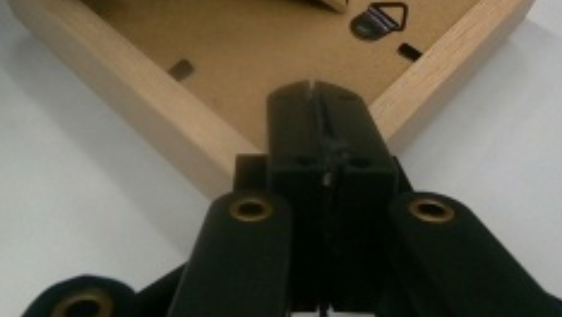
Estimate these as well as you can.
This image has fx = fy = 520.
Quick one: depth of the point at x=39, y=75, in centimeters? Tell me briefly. The point at x=39, y=75 has a depth from the camera of 16.1 centimeters.
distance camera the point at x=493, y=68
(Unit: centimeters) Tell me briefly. The distance from the camera to the point at x=493, y=68 is 17.4 centimeters.
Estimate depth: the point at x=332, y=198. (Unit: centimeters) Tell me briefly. The point at x=332, y=198 sits 7.7 centimeters from the camera.
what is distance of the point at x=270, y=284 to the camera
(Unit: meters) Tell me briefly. Looking through the camera, the point at x=270, y=284 is about 0.059 meters away.
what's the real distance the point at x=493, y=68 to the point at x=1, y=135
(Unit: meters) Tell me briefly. The straight-line distance between the point at x=493, y=68 and the point at x=1, y=135 is 0.156 meters.
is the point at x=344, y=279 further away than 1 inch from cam yes
